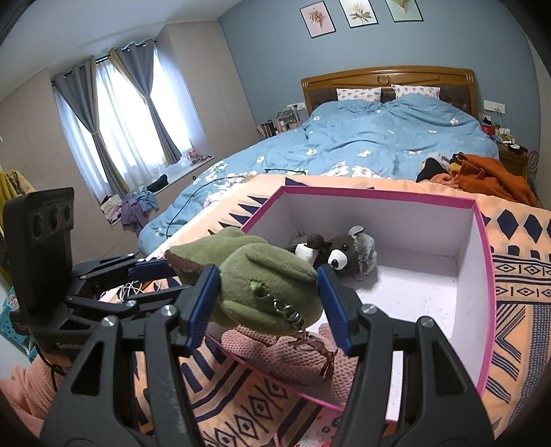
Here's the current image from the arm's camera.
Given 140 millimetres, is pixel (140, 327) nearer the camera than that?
Yes.
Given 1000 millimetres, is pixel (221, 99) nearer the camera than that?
No.
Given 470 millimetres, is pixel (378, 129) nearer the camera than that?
No.
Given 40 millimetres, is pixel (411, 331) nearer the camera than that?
No.
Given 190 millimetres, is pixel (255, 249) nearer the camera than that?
Yes.
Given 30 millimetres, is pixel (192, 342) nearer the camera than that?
No.
